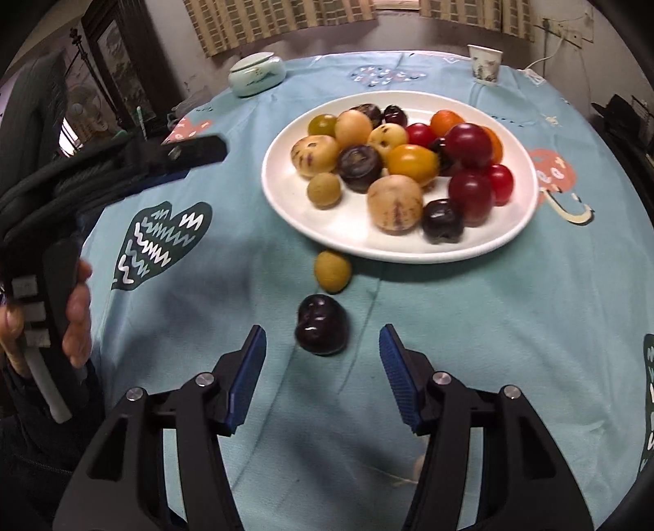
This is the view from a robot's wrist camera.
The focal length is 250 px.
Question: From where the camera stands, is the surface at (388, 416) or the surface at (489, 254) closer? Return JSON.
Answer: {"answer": "surface at (388, 416)"}

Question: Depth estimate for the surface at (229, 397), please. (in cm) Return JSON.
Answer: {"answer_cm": 7.0}

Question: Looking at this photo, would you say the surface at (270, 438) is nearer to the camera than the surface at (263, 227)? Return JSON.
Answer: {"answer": true}

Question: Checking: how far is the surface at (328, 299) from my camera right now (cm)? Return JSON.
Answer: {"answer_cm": 14.5}

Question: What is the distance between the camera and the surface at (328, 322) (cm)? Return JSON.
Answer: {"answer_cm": 13.8}

